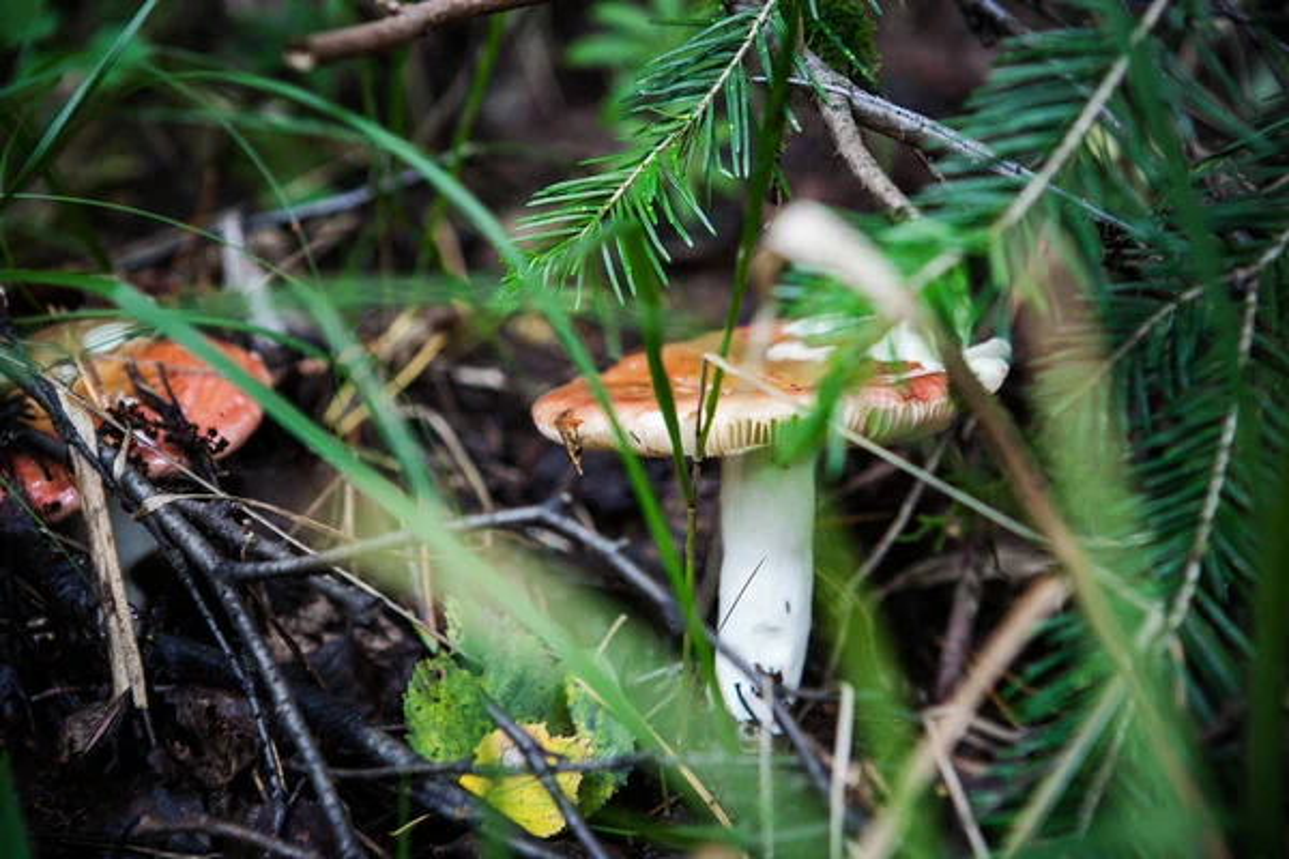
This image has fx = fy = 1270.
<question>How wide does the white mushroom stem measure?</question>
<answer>1.8 cm.</answer>
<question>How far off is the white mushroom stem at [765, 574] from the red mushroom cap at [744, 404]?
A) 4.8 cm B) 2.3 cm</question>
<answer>A</answer>
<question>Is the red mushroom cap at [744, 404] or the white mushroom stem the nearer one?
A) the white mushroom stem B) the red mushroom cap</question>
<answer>B</answer>
